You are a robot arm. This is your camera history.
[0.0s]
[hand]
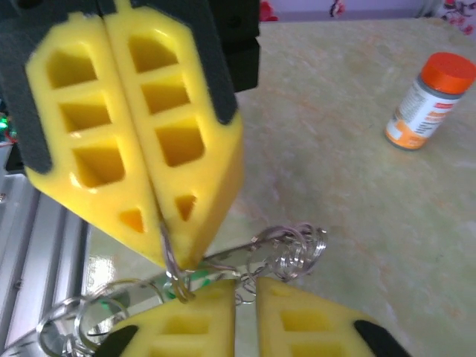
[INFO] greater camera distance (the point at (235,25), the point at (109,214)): point at (235,25)
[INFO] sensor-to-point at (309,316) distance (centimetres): 7
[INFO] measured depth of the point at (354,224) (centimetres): 30
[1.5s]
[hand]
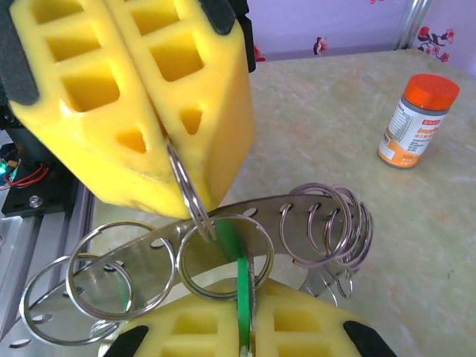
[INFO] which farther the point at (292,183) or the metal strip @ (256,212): point at (292,183)
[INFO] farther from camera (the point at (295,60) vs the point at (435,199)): point at (295,60)
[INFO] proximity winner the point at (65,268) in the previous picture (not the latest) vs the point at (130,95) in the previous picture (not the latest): point at (130,95) in the previous picture (not the latest)
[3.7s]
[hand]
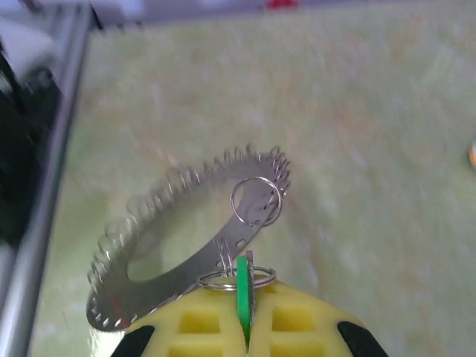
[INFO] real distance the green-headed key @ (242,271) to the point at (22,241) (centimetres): 23
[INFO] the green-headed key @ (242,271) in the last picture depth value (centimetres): 8
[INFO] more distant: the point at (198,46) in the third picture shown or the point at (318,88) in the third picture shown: point at (198,46) in the third picture shown
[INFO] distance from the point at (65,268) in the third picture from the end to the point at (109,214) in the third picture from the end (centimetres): 24
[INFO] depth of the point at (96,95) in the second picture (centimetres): 6
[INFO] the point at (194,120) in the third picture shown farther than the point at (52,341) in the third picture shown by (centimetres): 12
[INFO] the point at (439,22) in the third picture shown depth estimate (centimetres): 42
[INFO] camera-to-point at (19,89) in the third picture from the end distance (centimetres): 7
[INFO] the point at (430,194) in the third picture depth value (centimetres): 24
